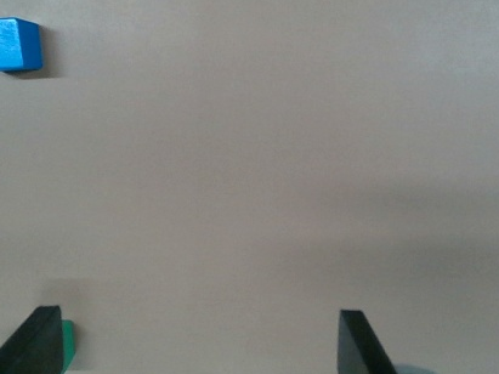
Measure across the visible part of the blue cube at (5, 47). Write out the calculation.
Physical span ~ 5.1 cm
Endpoints: (4, 18), (7, 70)
Span in the image = sqrt((7 - 4)**2 + (70 - 18)**2) = 52 px
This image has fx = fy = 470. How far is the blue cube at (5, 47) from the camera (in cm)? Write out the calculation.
Distance = focal length * physical span / span in the image = 470 * 5.1 / 52 = 46.1 cm
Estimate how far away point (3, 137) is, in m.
0.53
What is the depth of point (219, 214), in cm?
54.3
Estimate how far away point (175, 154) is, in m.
0.53
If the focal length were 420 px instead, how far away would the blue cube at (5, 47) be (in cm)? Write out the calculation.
Distance = focal length * physical span / span in the image = 420 * 5.1 / 52 = 41.2 cm
